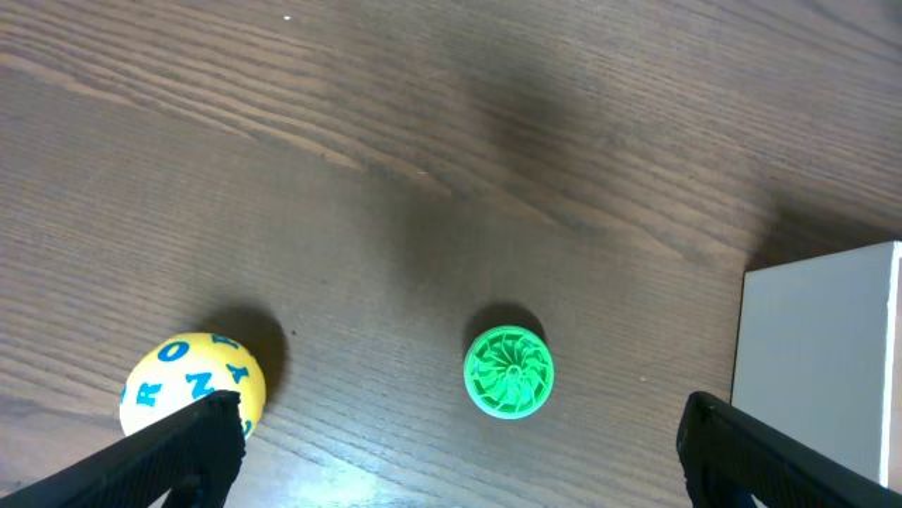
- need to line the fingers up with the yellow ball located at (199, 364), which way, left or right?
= left
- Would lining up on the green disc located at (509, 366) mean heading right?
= yes
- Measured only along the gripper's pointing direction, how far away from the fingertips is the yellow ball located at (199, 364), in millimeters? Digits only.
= 103
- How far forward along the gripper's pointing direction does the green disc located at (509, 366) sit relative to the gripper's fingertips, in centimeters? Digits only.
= 13.3
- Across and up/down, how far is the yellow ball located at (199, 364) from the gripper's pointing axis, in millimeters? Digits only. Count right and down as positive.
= (-122, 72)
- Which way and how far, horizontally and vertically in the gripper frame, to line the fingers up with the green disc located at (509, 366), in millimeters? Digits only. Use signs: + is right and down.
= (32, 97)
